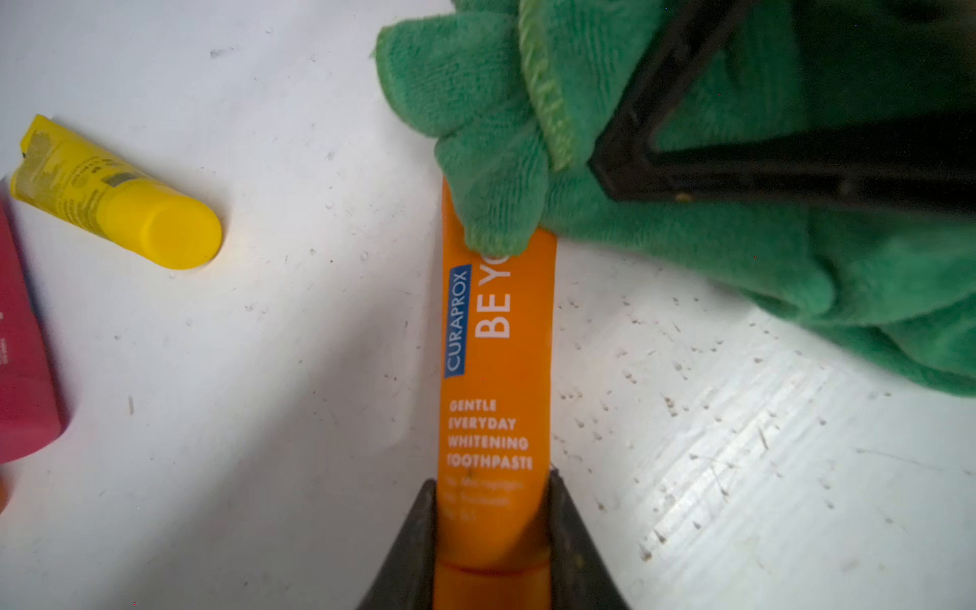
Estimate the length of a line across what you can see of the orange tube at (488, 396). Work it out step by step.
Actual size ≈ 3.0 cm
Edges: (440, 395), (550, 398)
Apparent size = √((550 − 440)² + (398 − 395)²) = 110 px
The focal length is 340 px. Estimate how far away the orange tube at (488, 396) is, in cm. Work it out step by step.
Distance from the camera = focal length × actual size / apparent size = 340 × 3.0 / 110 = 9.3 cm
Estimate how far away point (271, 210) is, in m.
0.149
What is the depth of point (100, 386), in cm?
15.5
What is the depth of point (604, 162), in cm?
7.6
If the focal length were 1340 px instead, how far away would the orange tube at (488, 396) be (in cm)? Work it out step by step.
Distance from the camera = focal length × actual size / apparent size = 1340 × 3.0 / 110 = 36.5 cm
